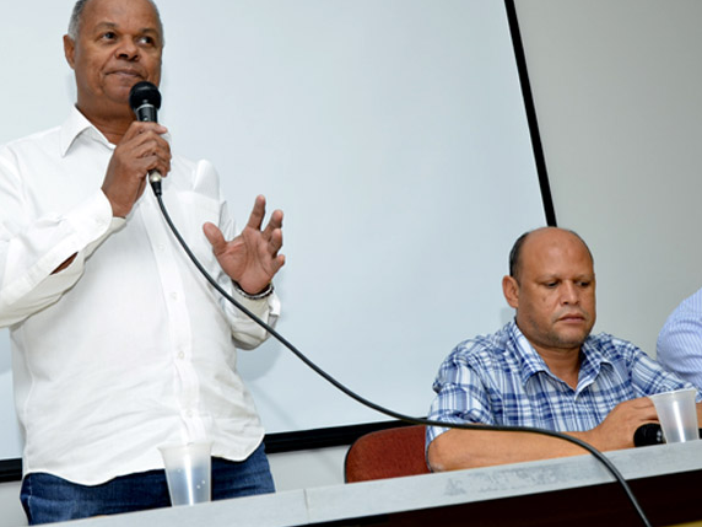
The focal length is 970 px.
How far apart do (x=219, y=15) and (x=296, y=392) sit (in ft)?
3.10

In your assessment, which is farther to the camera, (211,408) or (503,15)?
(503,15)

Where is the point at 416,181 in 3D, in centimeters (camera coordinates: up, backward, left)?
(21, -254, -17)

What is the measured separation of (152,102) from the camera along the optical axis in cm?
154

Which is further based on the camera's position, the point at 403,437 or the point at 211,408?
the point at 403,437

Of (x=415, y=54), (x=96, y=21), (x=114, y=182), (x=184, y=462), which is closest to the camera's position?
(x=184, y=462)

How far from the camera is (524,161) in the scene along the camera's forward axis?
8.90 ft

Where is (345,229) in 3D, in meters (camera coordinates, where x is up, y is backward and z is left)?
(0.09, -2.41, 0.01)

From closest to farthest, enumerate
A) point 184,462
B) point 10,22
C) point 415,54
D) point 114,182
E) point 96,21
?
1. point 184,462
2. point 114,182
3. point 96,21
4. point 10,22
5. point 415,54

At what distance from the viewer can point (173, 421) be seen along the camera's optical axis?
4.98 ft

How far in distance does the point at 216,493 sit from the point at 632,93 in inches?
77.8

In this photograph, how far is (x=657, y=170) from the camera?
2910 mm

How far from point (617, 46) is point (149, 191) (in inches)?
70.3

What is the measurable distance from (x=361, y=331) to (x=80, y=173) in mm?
891

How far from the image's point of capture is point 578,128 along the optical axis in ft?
9.35

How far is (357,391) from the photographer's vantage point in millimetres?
2337

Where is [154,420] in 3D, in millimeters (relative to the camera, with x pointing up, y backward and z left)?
(-241, -1517, 301)

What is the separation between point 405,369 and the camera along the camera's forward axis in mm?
2403

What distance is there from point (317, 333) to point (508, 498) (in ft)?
4.34

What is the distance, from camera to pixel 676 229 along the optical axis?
2.88m

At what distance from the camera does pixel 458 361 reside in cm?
184

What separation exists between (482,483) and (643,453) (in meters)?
0.21

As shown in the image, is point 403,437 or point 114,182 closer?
point 114,182
